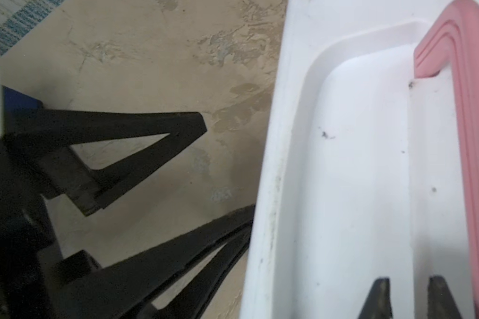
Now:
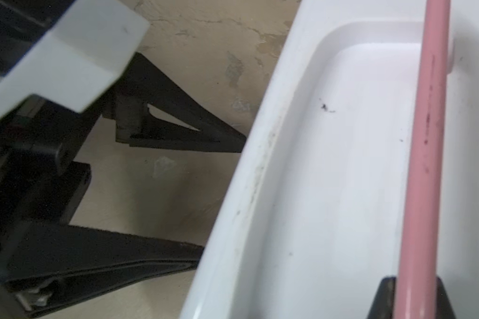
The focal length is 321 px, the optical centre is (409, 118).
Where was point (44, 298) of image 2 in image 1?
moved
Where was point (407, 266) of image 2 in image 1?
moved
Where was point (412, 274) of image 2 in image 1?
moved
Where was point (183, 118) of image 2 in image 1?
moved
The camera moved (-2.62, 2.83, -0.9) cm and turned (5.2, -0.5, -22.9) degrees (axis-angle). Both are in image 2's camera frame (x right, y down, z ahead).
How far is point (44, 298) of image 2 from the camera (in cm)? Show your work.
Match in image 1: it moved, so can't triangulate
Estimated depth: about 14.2 cm
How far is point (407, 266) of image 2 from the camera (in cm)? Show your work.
Match in image 1: it moved, so can't triangulate
Estimated depth: about 7.1 cm
